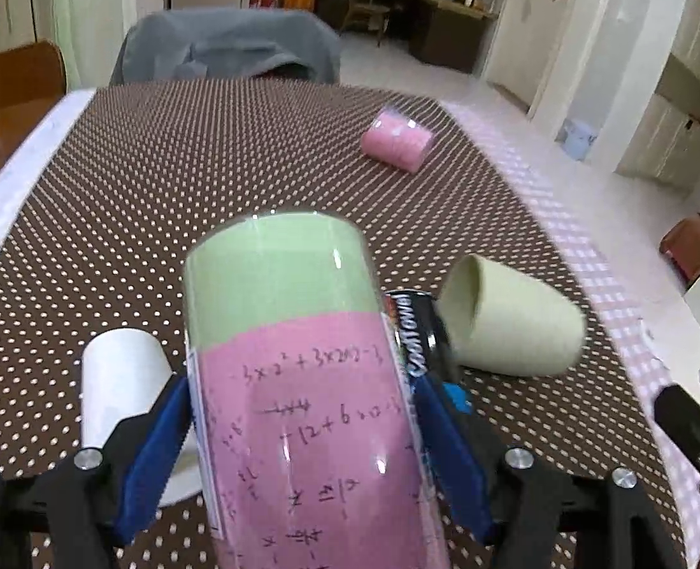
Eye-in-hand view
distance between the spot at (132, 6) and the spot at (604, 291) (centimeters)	231.4
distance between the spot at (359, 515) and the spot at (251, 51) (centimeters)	87.3
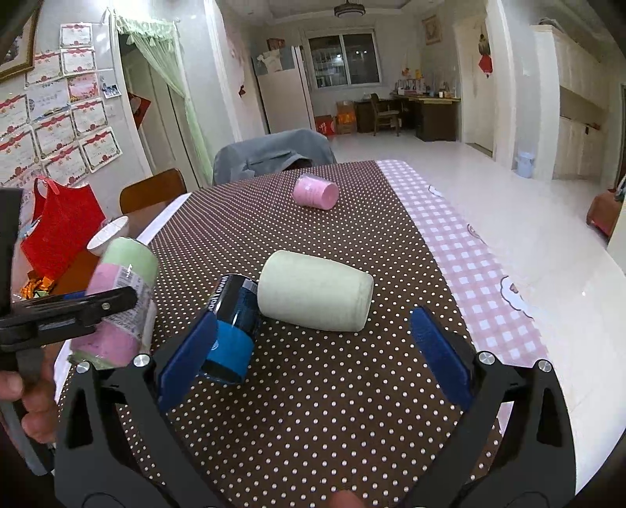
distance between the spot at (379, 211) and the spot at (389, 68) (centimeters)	496.5
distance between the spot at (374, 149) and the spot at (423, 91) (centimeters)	217.7
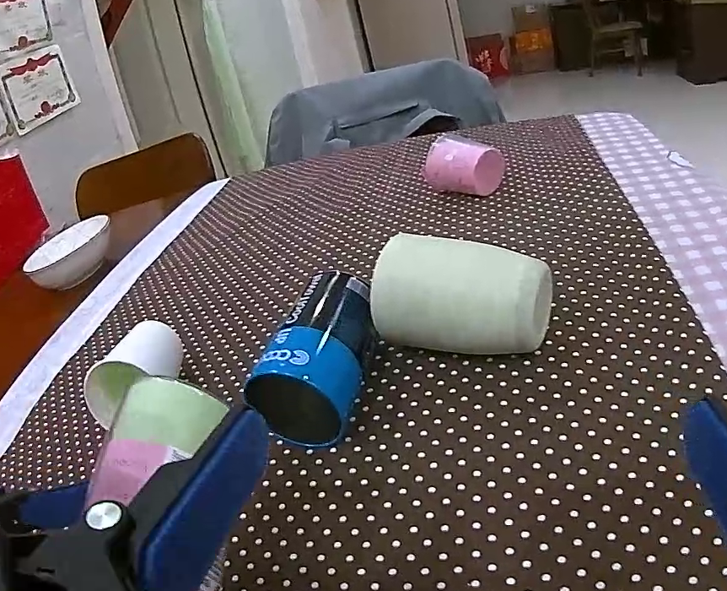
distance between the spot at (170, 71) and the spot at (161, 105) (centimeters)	16.9
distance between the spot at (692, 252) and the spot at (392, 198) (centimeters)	35.7
